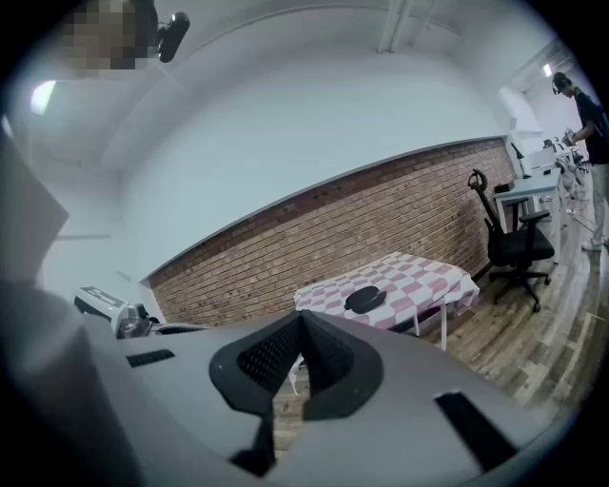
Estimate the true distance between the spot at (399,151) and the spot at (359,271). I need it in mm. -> 935 mm
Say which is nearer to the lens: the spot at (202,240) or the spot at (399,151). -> The spot at (399,151)
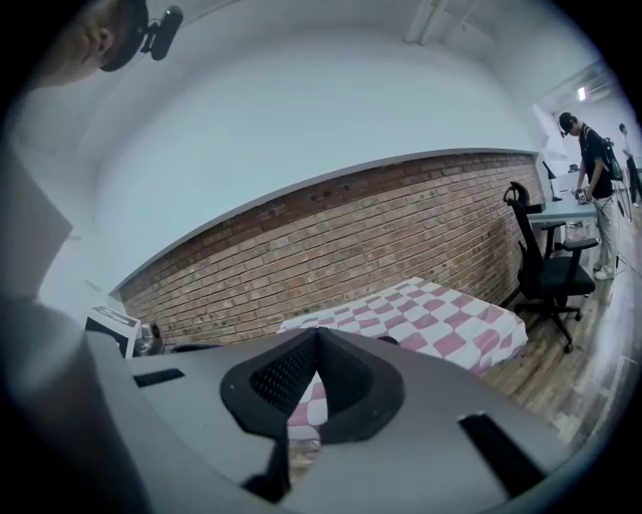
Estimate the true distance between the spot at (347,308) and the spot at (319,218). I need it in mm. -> 508 mm
